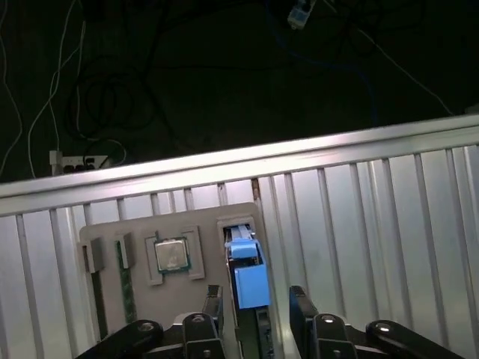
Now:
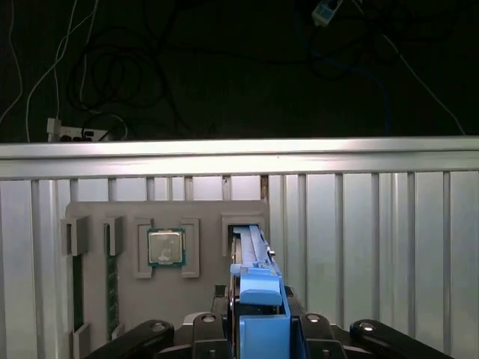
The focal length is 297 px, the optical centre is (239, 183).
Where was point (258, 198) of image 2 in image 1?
[251, 200]
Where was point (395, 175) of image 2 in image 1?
[371, 163]
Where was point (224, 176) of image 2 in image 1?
[218, 184]
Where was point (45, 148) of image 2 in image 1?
[57, 180]
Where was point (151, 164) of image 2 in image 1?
[152, 182]
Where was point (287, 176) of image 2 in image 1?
[274, 177]
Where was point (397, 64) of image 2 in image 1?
[375, 55]
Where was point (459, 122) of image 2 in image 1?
[443, 102]
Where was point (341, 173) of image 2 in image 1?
[322, 167]
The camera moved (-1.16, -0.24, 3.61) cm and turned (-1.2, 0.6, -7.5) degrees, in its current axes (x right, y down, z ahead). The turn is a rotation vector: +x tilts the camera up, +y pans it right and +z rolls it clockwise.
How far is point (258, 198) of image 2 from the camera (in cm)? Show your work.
Same point in image 1: (251, 200)
Lens distortion: small
Without the rotation = (251, 200) rotated by (1.2, -0.6, 7.5) degrees = (246, 195)
Disparity in x = 246 − 258 = -12 px
Pixels from centre = 246 − 239 = 7 px
Depth = (focal length × move right − pixels from centre × move ahead) ÷ disparity = (297 × (-1.16) − 7 × 3.61) ÷ (-12) = (-344.52 − 25.27) ÷ (-12) = -369.79 ÷ (-12) = 30.8 cm
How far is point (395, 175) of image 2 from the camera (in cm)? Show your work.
Same point in image 1: (371, 163)
Lens distortion: small
Without the rotation = (371, 163) rotated by (1.2, -0.6, 7.5) degrees = (369, 174)
Disparity in x = 369 − 395 = -26 px
Pixels from centre = 369 − 239 = 130 px
Depth = (focal length × move right − pixels from centre × move ahead) ÷ disparity = (297 × (-1.16) − 130 × 3.61) ÷ (-26) = (-344.52 − 469.3) ÷ (-26) = -813.82 ÷ (-26) = 31.3 cm
